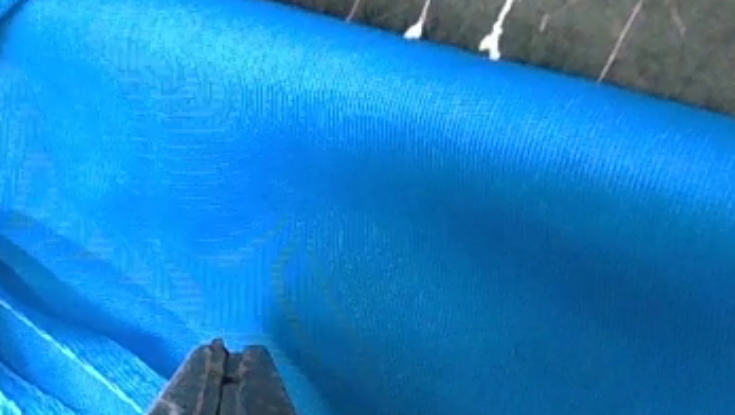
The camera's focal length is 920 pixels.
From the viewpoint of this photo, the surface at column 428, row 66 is 13 cm away.
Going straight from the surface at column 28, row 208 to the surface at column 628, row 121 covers 12 cm.
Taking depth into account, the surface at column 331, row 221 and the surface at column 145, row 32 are 4 cm apart.
